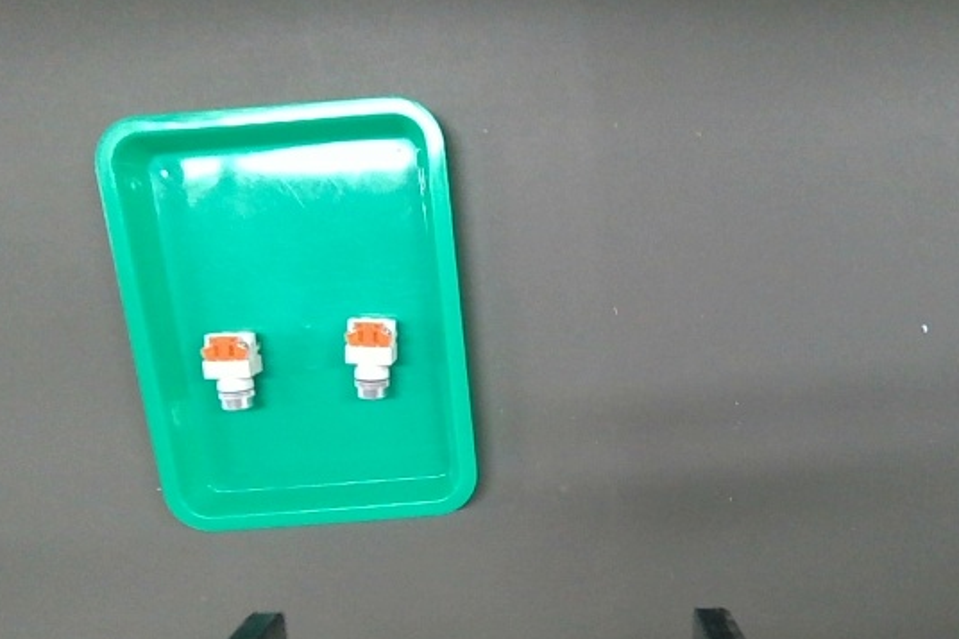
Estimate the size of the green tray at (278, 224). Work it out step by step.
Real span: about 33.1 cm
Opposite edges: (266, 108), (306, 523)
Apparent span = sqrt((306 - 266)^2 + (523 - 108)^2) = 417 px
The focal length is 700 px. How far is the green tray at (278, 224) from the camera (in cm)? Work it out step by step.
Depth = focal length * real span / apparent span = 700 * 33.1 / 417 = 55.6 cm
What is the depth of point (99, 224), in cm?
55.5
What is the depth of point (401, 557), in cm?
62.4
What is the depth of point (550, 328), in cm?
57.9
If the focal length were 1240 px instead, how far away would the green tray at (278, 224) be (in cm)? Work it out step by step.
Depth = focal length * real span / apparent span = 1240 * 33.1 / 417 = 98.4 cm
